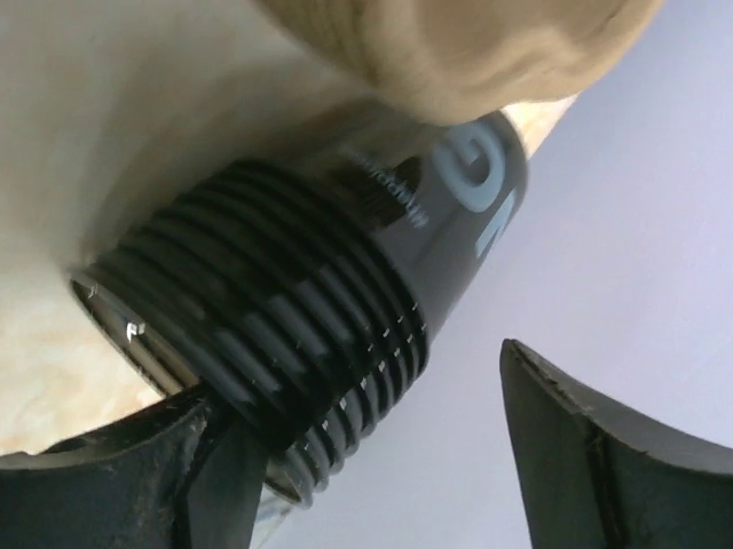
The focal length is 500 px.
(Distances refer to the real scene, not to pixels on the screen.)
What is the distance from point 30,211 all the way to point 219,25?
6.8 centimetres

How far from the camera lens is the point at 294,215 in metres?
0.12

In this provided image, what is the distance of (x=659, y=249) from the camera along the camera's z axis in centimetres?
36.7

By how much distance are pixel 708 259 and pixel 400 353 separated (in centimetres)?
33.5

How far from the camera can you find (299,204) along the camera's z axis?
12.5cm

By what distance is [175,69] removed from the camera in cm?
13.4

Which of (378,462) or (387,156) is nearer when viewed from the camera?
(387,156)

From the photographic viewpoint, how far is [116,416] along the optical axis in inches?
8.13

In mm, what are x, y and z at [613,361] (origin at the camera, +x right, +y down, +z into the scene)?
(191, 68, 368)

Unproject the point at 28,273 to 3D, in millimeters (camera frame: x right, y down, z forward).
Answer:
(-92, 0, 141)

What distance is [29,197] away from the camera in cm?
12.9

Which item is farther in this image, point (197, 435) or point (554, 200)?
point (554, 200)

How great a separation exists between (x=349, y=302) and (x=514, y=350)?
4.5 centimetres

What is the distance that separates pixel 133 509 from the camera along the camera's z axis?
65mm

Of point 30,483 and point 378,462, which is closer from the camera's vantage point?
point 30,483

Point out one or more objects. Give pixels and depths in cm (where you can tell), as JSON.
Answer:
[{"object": "lidless black cup", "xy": [297, 309], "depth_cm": 11.3}, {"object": "carrier", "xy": [457, 46]}]

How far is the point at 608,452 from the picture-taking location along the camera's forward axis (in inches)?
2.72
